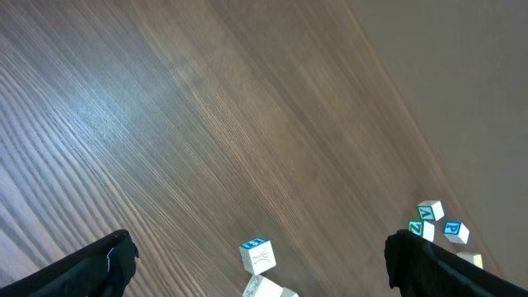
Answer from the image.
grip width for the animal-marked cube at [256, 250] - 36 millimetres
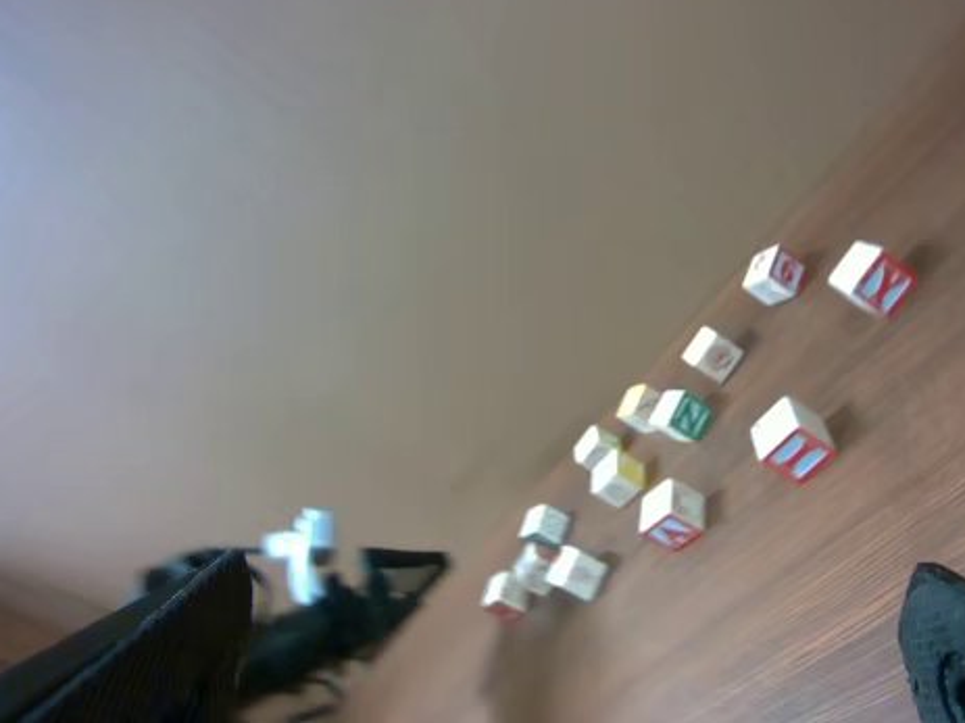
grip width for the red-marked cube at [674, 503] - 44 millimetres
